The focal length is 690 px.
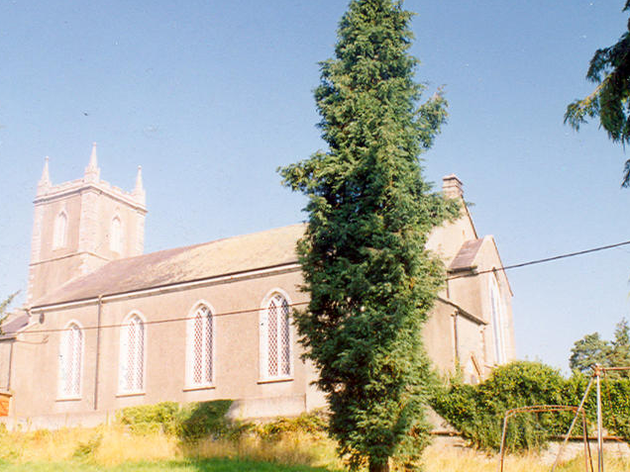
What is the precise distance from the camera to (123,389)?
33.7 meters

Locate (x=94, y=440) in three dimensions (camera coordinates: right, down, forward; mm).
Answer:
(-8259, 7684, 25662)

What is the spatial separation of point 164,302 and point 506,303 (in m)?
17.8

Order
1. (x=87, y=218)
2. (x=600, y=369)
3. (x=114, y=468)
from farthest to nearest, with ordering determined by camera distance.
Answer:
(x=87, y=218), (x=114, y=468), (x=600, y=369)

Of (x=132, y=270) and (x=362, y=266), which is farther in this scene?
(x=132, y=270)

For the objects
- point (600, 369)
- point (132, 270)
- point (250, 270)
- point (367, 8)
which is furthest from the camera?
point (132, 270)

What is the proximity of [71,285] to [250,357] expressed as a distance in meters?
16.8

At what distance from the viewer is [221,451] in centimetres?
2311

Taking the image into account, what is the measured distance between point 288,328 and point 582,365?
37016mm

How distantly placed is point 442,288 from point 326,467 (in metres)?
6.74

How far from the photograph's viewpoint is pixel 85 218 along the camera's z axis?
51.9 meters

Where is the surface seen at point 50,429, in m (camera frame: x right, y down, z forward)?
(-12.15, 8.90, 31.34)

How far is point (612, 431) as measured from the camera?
20.1 m

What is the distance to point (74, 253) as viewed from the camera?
168 ft

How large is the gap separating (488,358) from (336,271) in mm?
17557

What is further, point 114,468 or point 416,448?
point 114,468

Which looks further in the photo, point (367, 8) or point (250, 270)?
point (250, 270)

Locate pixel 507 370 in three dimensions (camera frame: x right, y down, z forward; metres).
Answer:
(6.05, 4.23, 21.91)

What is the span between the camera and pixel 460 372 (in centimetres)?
2538

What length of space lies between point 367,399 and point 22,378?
26.5 metres

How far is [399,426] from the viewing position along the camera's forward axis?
15.6m

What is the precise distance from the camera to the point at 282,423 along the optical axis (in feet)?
81.3

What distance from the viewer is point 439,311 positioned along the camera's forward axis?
2782cm
